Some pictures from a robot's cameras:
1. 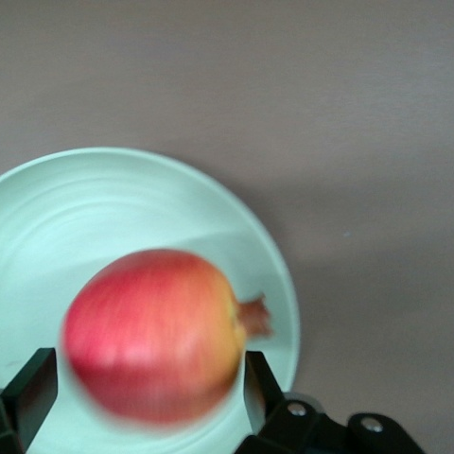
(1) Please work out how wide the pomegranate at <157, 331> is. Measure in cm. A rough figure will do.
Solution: Approx. 7 cm
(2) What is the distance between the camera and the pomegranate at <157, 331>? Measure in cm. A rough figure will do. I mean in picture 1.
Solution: Approx. 13 cm
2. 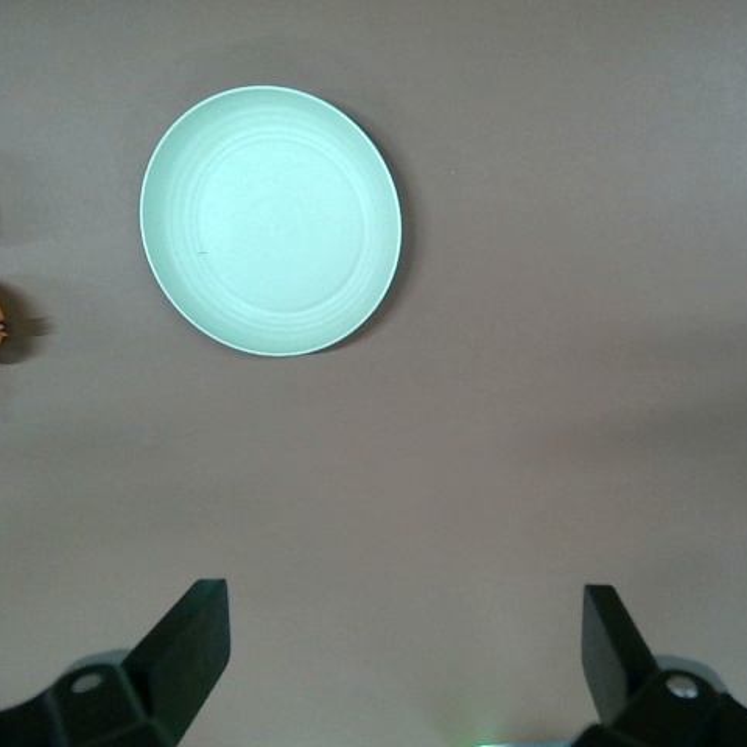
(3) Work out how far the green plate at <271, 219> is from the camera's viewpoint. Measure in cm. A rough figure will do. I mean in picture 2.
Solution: Approx. 53 cm
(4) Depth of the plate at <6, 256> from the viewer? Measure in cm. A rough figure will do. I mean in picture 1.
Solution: Approx. 23 cm
